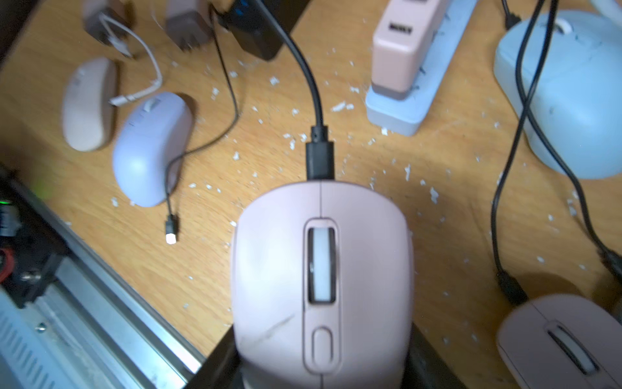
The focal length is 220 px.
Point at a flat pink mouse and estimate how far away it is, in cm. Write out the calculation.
Position in the image: (89, 104)
Endpoints: (85, 151), (92, 59)
Size in the image = √((92 - 85)² + (151 - 59)²) = 92 px
Actual size ≈ 10.4 cm
Distance from the camera = focal length · actual size / size in the image = 220 · 10.4 / 92 = 24.9 cm
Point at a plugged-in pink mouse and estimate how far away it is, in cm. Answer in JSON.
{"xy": [319, 286], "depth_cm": 6.1}
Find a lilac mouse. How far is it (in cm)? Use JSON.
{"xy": [151, 148], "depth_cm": 19.9}
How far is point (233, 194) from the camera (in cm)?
20.4
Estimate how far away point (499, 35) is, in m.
0.173
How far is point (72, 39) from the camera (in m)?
0.310
